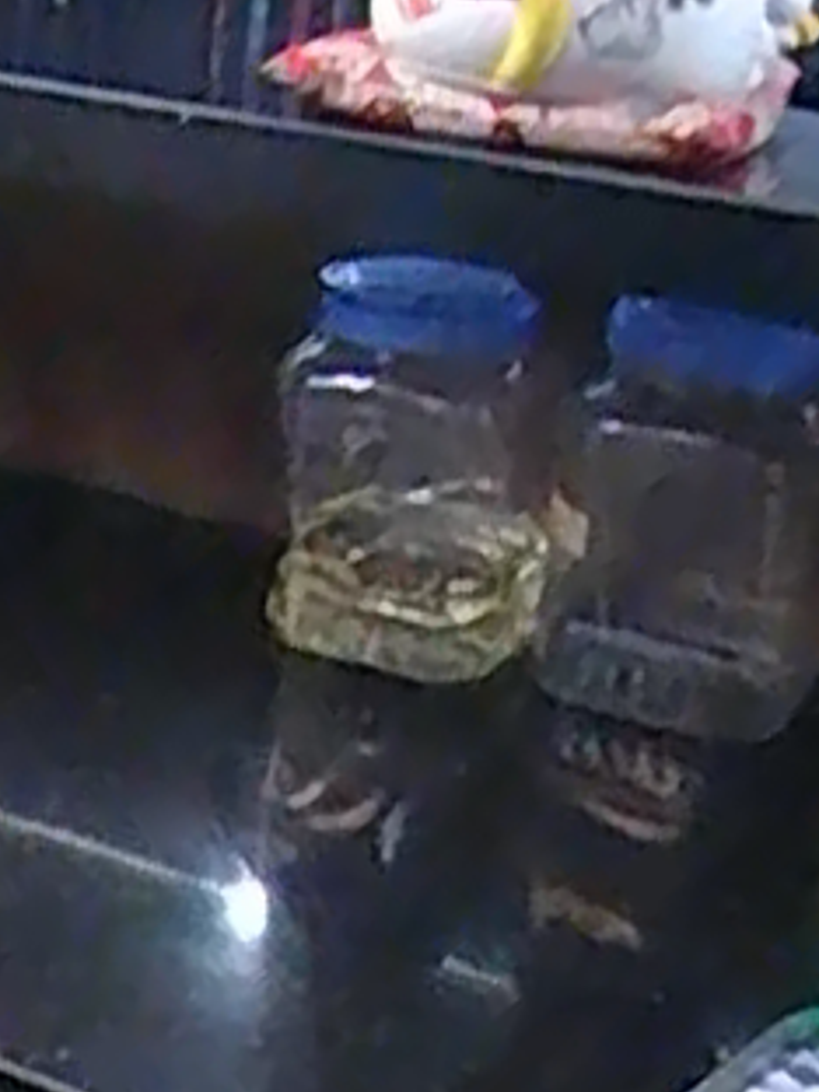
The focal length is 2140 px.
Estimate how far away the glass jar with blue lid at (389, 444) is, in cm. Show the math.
Opposite edges: (429, 256), (402, 681)
Physical span ≈ 23.5 cm
Apparent span = √((429 - 402)² + (681 - 256)²) = 426 px
Depth = focal length · physical span / apparent span = 2140 · 23.5 / 426 = 118.1 cm
